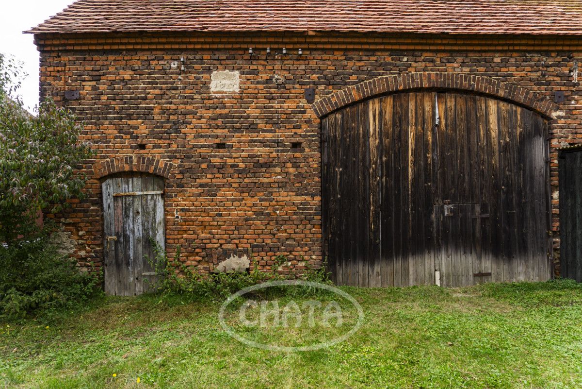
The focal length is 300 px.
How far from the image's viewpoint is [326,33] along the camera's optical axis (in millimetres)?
4996

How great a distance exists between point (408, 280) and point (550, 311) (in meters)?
1.88

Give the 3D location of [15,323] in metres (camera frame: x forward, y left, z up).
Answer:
(3.97, 3.70, -1.73)

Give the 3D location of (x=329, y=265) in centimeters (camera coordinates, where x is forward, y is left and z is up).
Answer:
(513, -67, -124)

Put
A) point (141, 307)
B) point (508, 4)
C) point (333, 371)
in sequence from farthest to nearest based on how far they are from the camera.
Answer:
1. point (508, 4)
2. point (141, 307)
3. point (333, 371)

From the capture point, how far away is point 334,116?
5164 millimetres

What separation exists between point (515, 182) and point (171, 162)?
597 cm

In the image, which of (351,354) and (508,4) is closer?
(351,354)

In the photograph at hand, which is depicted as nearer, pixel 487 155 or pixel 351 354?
pixel 351 354

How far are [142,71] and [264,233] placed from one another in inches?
136

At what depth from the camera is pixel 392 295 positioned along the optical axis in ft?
15.6

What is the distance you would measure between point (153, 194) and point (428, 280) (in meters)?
4.99

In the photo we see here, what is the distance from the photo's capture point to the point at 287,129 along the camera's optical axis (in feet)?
16.6

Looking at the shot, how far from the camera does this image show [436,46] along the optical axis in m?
5.11

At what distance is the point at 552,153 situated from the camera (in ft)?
16.9

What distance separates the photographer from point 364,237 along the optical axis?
16.9 feet

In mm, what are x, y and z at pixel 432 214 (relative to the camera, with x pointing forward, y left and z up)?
(5160, -2477, -356)

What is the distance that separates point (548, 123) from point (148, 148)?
6.94 metres

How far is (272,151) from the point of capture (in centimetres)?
504

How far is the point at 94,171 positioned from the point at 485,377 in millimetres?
5895

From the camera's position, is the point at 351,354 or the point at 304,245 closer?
the point at 351,354

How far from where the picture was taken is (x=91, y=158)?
4922 mm

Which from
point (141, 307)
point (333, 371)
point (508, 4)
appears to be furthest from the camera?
point (508, 4)
